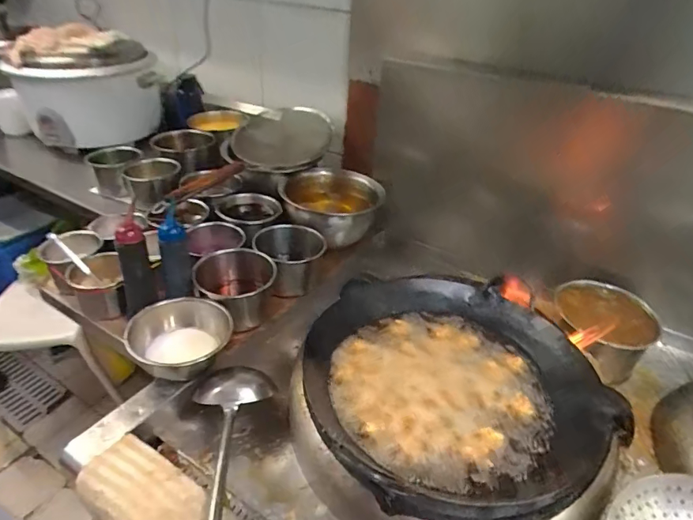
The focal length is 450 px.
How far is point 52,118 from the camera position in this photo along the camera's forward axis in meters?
1.35

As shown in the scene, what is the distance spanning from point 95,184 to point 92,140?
20.4cm

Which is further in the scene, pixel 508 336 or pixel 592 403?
pixel 508 336

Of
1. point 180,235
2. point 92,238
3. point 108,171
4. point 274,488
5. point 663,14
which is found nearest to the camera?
point 274,488

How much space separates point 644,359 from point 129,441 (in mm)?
975

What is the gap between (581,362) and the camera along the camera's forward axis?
0.69m

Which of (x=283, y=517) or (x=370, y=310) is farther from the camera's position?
(x=370, y=310)

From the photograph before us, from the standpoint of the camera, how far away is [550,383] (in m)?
0.71

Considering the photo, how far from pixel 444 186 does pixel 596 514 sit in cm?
82.0

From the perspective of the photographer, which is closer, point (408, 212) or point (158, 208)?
point (158, 208)

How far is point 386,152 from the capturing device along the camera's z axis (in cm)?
114.2

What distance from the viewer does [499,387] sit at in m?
0.72

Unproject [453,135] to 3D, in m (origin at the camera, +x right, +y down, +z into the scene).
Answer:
(0.271, -0.316, 1.143)

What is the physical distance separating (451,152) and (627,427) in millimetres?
735

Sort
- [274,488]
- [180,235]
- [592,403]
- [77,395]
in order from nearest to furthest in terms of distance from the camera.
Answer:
[592,403]
[274,488]
[180,235]
[77,395]

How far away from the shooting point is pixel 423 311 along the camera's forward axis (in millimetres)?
869

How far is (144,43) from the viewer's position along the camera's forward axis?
1.42 metres

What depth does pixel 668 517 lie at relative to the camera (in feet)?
2.06

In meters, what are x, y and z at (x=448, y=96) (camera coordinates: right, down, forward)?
(0.239, -0.382, 1.056)

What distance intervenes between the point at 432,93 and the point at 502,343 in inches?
23.08

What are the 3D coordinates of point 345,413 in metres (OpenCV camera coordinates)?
(-0.001, 0.223, 0.654)

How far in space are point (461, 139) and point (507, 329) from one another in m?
0.54

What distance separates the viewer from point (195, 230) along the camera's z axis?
101.1 centimetres
